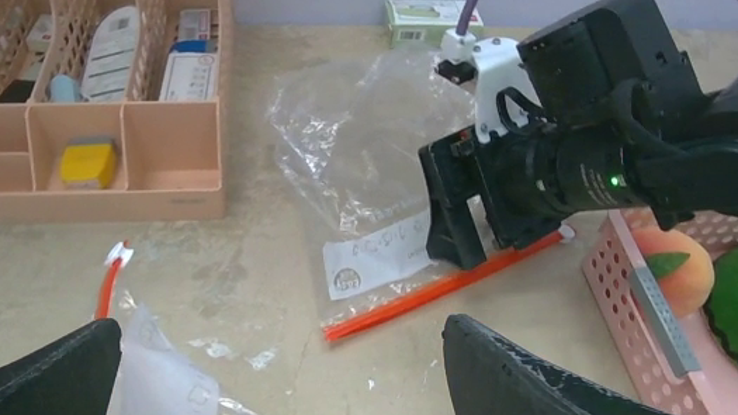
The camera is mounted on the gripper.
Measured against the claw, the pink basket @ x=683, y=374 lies right.
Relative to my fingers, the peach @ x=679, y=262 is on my right.
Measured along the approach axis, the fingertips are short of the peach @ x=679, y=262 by 0.172 meters.
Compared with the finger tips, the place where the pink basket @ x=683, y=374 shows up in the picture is lower.
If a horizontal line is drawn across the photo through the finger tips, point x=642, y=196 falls above it.
